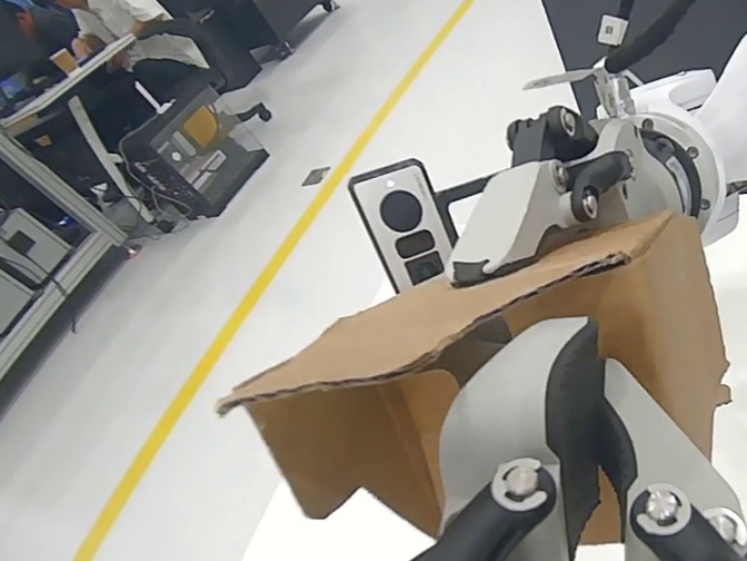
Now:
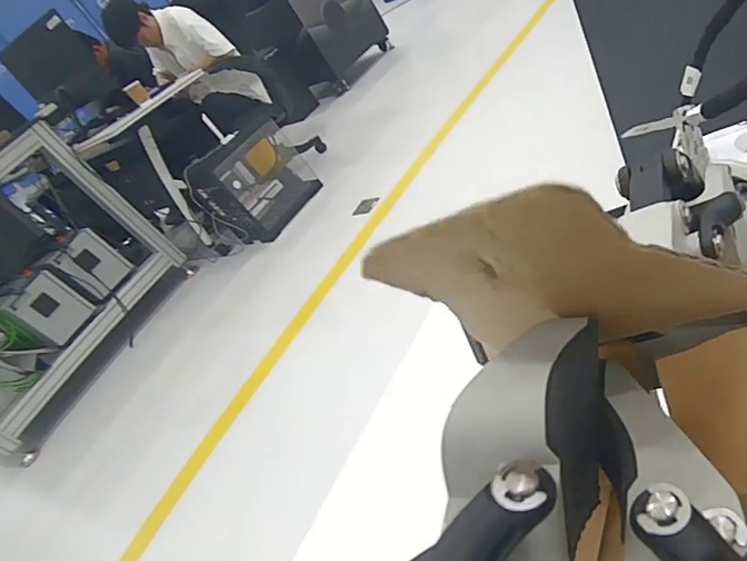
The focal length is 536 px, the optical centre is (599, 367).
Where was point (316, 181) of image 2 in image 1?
[261, 151]
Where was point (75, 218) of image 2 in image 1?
[6, 198]
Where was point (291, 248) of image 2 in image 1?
[238, 223]
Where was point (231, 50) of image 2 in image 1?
[162, 14]
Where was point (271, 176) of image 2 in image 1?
[213, 146]
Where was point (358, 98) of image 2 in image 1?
[303, 62]
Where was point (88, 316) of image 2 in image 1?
[26, 302]
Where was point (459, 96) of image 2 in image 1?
[411, 58]
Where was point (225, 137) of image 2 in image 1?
[161, 106]
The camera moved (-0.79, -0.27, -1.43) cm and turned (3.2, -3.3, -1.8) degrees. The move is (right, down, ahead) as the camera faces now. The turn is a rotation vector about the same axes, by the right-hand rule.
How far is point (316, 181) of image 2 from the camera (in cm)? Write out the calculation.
Same point in image 1: (261, 151)
Lens distortion: too large to triangulate
Depth by eye ≈ 281.9 cm
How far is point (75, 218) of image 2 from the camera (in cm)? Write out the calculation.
Same point in image 1: (6, 198)
Lens distortion: too large to triangulate
Depth by eye ≈ 251.3 cm
